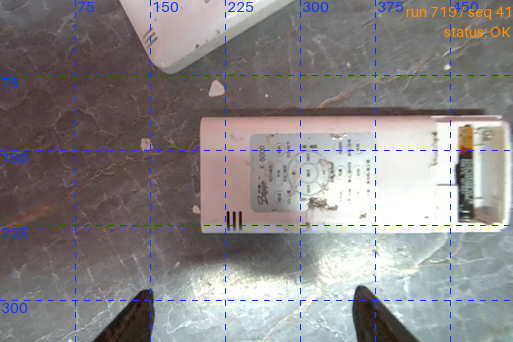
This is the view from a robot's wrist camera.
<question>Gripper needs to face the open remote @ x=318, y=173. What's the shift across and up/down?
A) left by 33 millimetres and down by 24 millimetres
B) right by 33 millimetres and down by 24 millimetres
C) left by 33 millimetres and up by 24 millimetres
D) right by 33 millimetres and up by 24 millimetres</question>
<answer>D) right by 33 millimetres and up by 24 millimetres</answer>
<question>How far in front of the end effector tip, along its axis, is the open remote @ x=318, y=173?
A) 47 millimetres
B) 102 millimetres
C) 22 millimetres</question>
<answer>A) 47 millimetres</answer>
